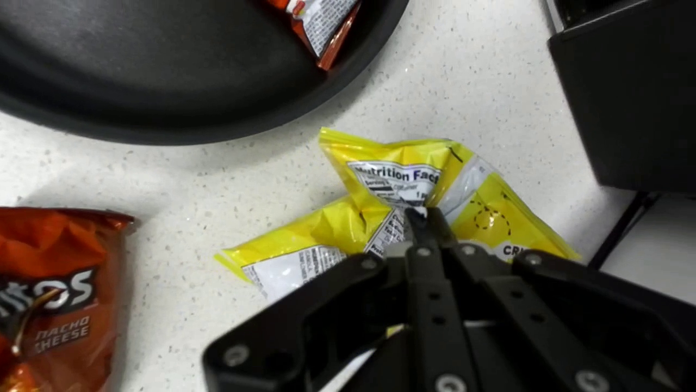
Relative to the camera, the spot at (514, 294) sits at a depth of 3.8 inches.
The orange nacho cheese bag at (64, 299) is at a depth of 7.6 inches.
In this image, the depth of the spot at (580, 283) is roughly 4.2 inches.
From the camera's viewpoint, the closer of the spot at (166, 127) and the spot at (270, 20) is the spot at (166, 127).
